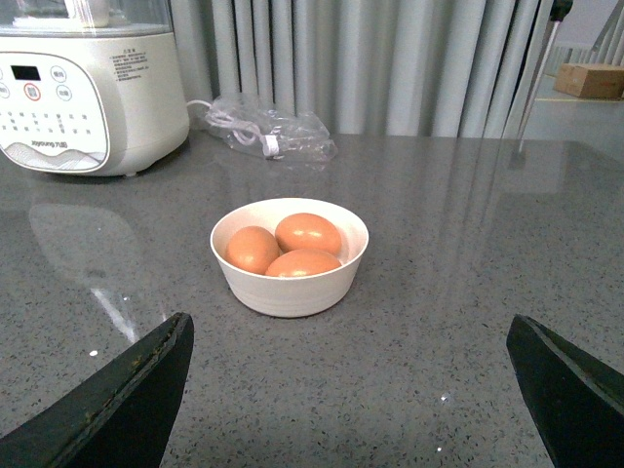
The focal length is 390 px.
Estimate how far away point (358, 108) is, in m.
0.691
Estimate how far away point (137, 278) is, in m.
0.320
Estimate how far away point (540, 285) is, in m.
0.318
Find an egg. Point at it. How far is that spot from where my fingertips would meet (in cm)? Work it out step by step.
Where the fingertips would meet: pixel (343, 325), depth ≈ 10.0 cm
Egg: pixel (299, 229), depth ≈ 31.6 cm
Forward = object depth - fingertip depth = 31.6 - 10.0 = 21.6 cm
Right of the fingertips ≈ -1.8 cm
Down from the fingertips ≈ -3.0 cm
Straight-line distance = sqrt(forward^2 + right^2 + down^2) = sqrt(21.6^2 + (-1.8)^2 + (-3.0)^2) = 21.9 cm
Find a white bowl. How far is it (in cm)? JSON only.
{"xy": [304, 296], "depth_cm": 25.9}
